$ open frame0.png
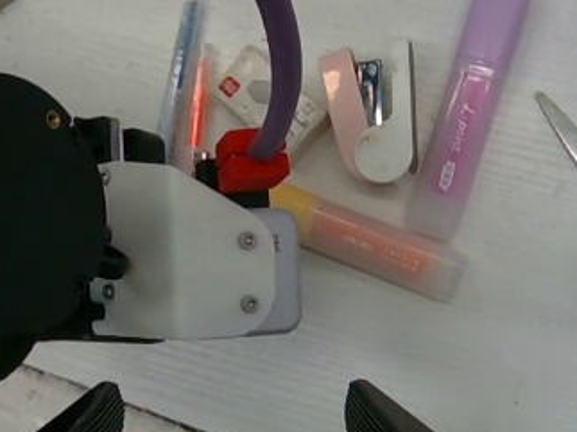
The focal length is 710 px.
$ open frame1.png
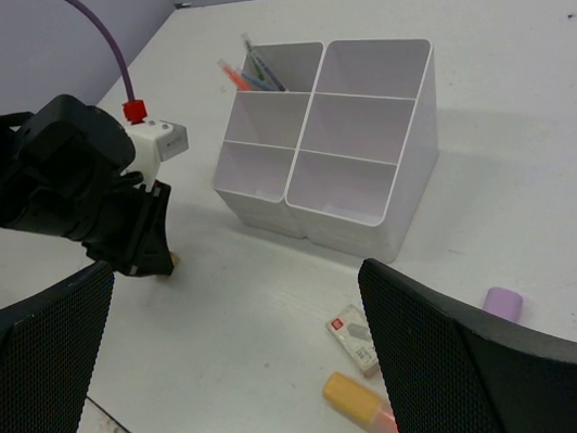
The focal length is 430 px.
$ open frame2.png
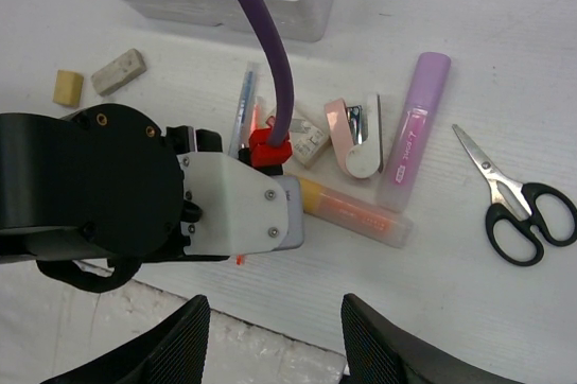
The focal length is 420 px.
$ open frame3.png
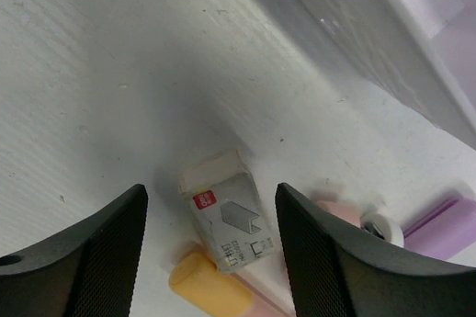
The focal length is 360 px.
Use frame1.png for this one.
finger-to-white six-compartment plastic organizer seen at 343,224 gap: 232 mm
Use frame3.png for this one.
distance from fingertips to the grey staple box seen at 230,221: 22 mm
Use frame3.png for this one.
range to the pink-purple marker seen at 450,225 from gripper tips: 129 mm
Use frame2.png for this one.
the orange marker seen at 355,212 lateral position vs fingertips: right: 60 mm
